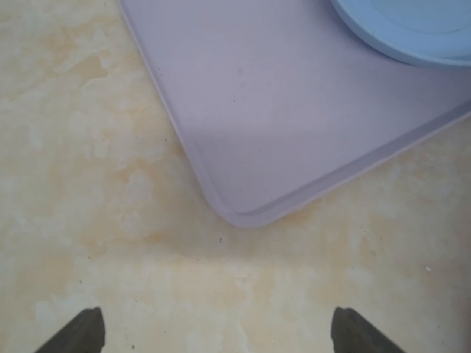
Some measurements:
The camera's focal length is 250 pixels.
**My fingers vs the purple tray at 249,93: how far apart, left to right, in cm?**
Around 3.5 centimeters to the right.

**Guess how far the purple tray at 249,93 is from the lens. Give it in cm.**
Approximately 20.7 centimeters.

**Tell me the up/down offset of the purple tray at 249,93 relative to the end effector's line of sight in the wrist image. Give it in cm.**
Roughly 4.8 centimeters up.

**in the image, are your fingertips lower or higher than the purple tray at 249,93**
The fingertips are lower in the image.

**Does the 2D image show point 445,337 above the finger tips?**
No.

